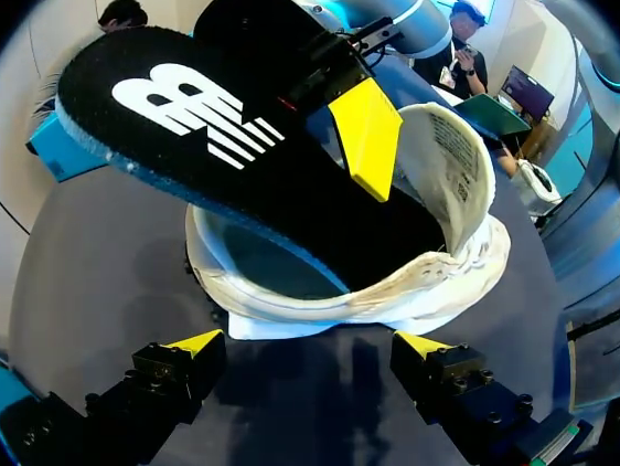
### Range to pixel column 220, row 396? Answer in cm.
14.4 cm.

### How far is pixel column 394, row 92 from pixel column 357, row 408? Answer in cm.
59.0 cm.

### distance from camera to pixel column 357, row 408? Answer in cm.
14.6 cm.

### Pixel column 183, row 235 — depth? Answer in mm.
221 mm.

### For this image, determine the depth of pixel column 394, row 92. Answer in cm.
45.5 cm.

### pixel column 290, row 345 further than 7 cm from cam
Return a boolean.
True

